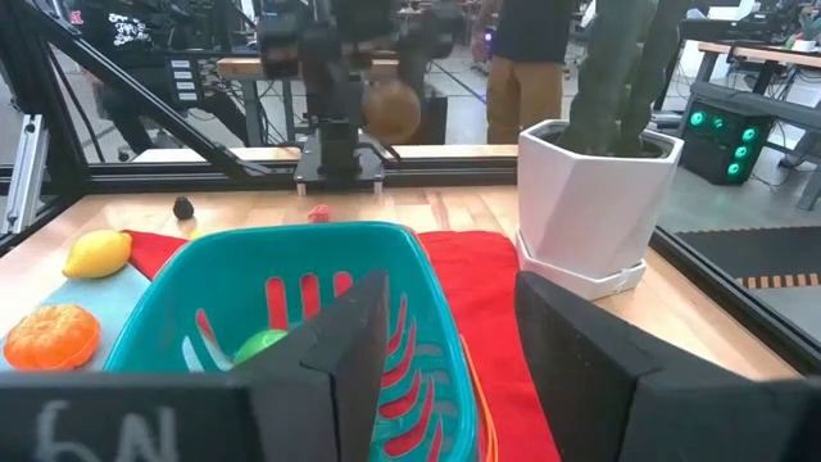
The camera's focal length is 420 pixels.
(1) To be placed on the white hexagonal pot at pixel (592,198), does the small teal plastic basket at pixel (249,280) have to go down or up in the frame?
A. down
B. up
Solution: B
(2) From the camera's view, compared with the white hexagonal pot at pixel (592,198), is the small teal plastic basket at pixel (249,280) right or left?
A. right
B. left
Solution: B
